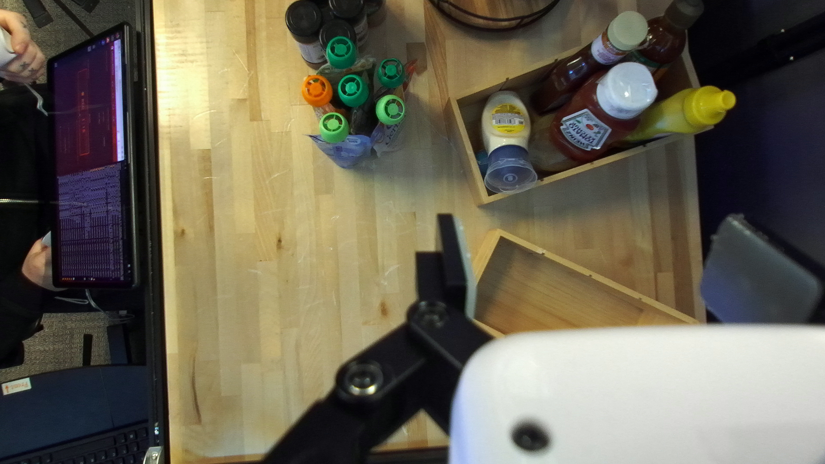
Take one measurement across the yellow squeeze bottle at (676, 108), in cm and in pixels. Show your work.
Real size ≈ 4.2 cm
Edge pixels: (674, 94), (681, 132)
Size in pixels = sqrt((681 - 674)^2 + (132 - 94)^2) = 39 px
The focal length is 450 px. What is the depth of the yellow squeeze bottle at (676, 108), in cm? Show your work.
Distance = focal length * real size / size in pixels = 450 * 4.2 / 39 = 48.5 cm
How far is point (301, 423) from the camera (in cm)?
8.9
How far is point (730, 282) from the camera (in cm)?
13.8
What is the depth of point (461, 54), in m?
0.646
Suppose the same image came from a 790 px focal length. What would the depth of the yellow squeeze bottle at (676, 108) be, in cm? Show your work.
Distance = focal length * real size / size in pixels = 790 * 4.2 / 39 = 85.1 cm
